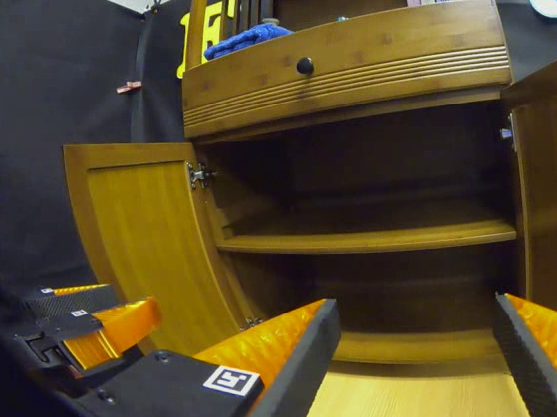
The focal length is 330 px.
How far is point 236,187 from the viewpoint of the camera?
0.733 meters

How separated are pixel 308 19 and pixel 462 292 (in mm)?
978

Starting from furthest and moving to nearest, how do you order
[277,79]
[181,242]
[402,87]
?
[181,242] > [277,79] > [402,87]

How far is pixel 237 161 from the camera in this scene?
734 millimetres

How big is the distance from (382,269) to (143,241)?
65.5 cm

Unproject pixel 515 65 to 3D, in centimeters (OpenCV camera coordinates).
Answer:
(68.2, -48.9, 66.1)

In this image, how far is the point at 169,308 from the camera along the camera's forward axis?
1.686 ft

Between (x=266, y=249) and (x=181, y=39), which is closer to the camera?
(x=266, y=249)

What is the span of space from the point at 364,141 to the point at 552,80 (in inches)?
25.71

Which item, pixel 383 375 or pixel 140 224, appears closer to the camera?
pixel 140 224

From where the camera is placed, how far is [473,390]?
17.53 inches

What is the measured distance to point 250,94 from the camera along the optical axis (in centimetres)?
49.4

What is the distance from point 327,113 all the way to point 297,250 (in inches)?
10.34

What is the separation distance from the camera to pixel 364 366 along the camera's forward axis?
65.0cm

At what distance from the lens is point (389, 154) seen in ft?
2.599

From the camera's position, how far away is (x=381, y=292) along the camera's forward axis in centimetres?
86.4

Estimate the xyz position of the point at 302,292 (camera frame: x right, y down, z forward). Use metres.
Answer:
(0.055, 0.282, 0.933)

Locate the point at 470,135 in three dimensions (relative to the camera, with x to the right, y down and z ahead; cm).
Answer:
(48.0, -20.6, 67.5)

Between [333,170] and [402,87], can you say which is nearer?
[402,87]

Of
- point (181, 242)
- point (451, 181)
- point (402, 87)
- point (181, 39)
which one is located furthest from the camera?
point (181, 39)

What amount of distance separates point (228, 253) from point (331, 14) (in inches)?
29.78

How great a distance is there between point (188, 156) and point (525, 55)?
0.988m

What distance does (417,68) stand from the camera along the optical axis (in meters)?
0.355
